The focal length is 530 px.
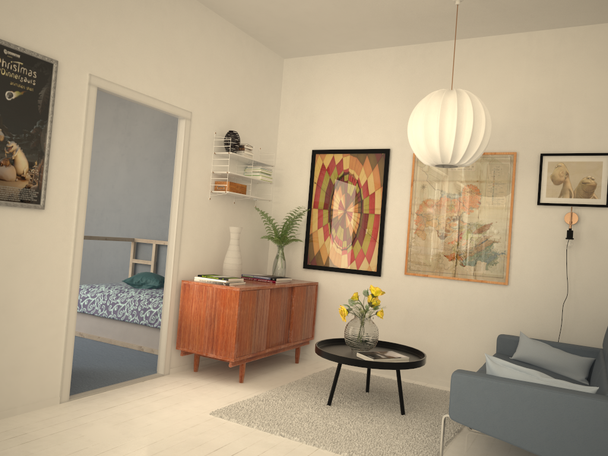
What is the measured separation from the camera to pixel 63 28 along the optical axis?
3.10 metres

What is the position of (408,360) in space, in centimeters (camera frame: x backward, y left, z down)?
(-350, -69, 90)

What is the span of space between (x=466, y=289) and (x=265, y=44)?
285 centimetres

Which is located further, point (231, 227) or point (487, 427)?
point (231, 227)

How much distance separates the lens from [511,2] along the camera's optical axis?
12.2 feet

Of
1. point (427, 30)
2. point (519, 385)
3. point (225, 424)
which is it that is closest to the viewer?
point (519, 385)

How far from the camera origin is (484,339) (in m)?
4.20

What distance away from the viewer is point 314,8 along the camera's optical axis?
160 inches

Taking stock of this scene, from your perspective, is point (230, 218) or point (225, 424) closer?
point (225, 424)

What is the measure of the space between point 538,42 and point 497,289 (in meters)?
1.98

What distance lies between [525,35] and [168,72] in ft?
9.21

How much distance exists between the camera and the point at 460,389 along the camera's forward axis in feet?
8.47

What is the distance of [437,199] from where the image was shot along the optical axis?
4.44m

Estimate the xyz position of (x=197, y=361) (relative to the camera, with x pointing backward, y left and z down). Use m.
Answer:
(-4.17, 0.84, 1.09)

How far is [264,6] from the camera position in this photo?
4097 millimetres

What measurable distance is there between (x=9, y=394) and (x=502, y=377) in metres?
2.63

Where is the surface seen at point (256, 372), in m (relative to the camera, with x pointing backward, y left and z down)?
(-4.30, 0.39, 1.21)

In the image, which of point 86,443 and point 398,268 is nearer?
point 86,443

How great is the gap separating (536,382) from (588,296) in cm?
170

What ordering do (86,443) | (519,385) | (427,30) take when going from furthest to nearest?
1. (427,30)
2. (86,443)
3. (519,385)

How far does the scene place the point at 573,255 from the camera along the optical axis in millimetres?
3939

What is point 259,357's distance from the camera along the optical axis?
4136 mm

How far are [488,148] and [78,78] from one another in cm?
308
